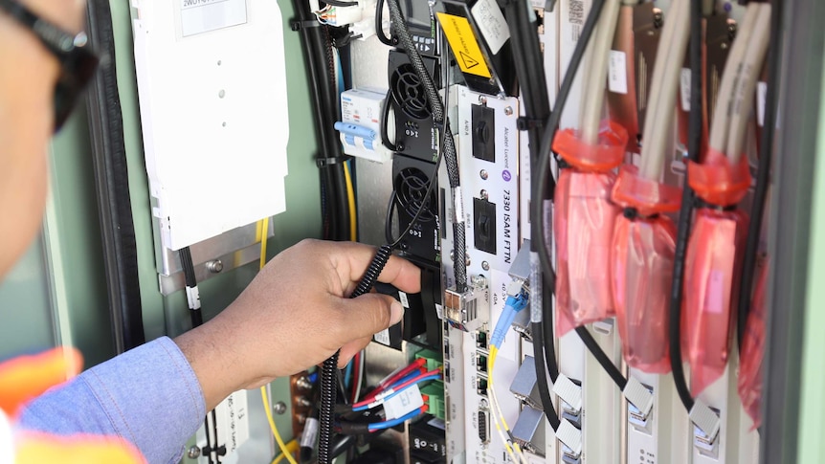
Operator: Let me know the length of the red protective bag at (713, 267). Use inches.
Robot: 6.7 in
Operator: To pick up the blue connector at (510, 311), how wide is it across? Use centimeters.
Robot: 1.1 cm
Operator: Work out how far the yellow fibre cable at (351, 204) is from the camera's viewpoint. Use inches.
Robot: 56.9 in
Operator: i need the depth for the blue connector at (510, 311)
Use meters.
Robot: 1.272 m
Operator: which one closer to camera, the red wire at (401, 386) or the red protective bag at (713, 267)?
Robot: the red protective bag
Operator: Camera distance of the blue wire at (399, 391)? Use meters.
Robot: 1.431 m
